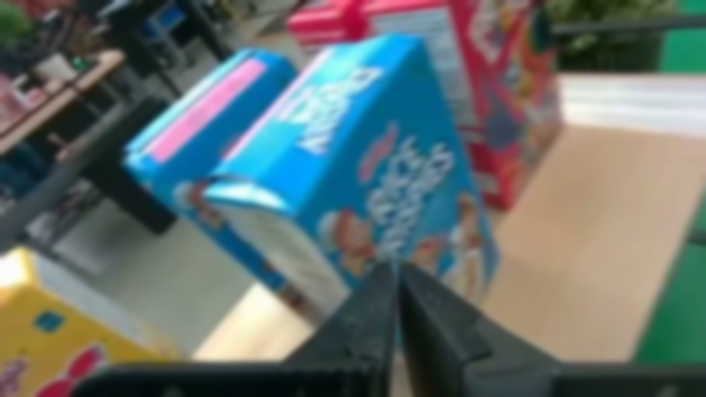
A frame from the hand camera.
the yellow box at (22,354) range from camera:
13 cm
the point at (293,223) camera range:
10 cm
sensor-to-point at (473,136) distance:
18 cm
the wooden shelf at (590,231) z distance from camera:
18 cm
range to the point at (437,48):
16 cm
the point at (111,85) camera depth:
260 cm
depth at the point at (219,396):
4 cm
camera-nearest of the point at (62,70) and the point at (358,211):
the point at (358,211)
